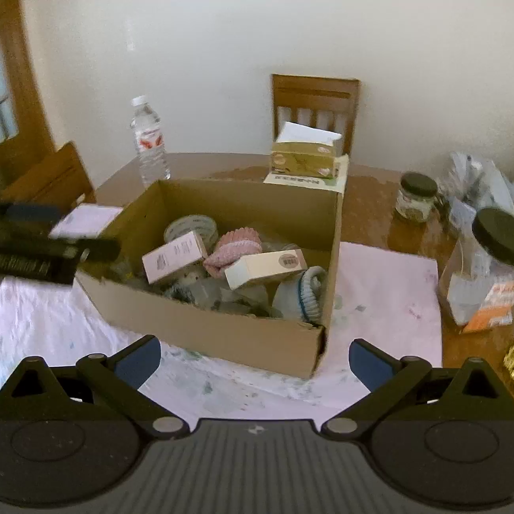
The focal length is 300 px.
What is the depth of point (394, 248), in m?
0.445
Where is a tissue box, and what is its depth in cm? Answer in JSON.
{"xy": [301, 159], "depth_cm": 55.2}
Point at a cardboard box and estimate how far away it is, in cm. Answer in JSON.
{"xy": [271, 266], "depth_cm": 29.0}
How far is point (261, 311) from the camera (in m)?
0.333
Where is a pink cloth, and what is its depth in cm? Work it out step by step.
Position in the image: (242, 241)
Edge pixels: (204, 267), (258, 233)
Apparent span = sqrt((258 - 204)^2 + (267 - 233)^2) = 64 px
True span: about 8.1 cm
Distance from the camera = focal length * true span / apparent span = 300 * 8.1 / 64 = 38.0 cm
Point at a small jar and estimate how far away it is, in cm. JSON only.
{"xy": [418, 189], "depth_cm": 43.8}
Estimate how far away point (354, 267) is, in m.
0.417
